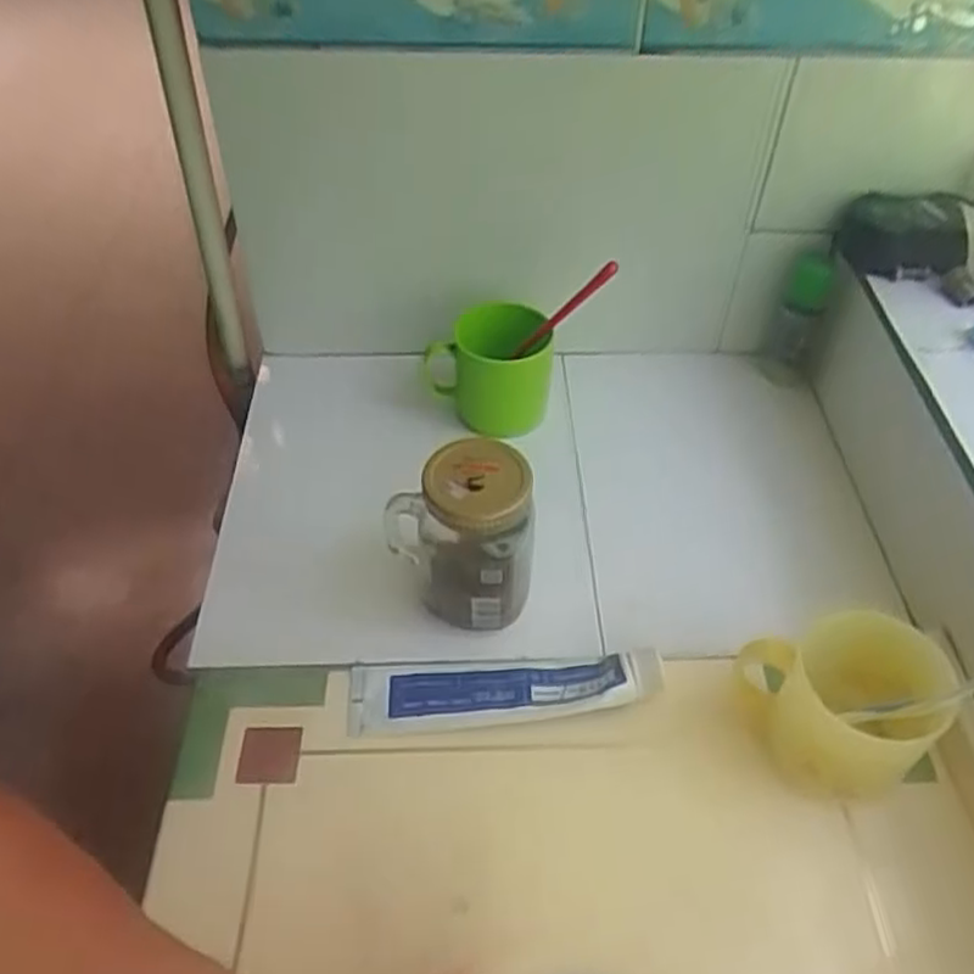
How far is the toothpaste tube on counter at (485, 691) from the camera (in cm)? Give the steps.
Edge pixels: (348, 701), (660, 685)
True span ≈ 21.9 cm
Span in the image = √((660 - 348)² + (701 - 685)²) = 312 px
Focal length ≈ 860 px
Depth = focal length · true span / span in the image = 860 · 21.9 / 312 = 60.4 cm
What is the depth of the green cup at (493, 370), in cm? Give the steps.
Edge pixels: (489, 301), (489, 437)
True span ≈ 12.4 cm
Span in the image = 437 - 301 = 136 px
Depth = focal length · true span / span in the image = 860 · 12.4 / 136 = 78.4 cm
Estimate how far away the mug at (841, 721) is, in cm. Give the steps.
Edge pixels: (737, 694), (973, 694)
True span ≈ 15.0 cm
Span in the image = 973 - 737 = 236 px
Depth = focal length · true span / span in the image = 860 · 15.0 / 236 = 54.7 cm
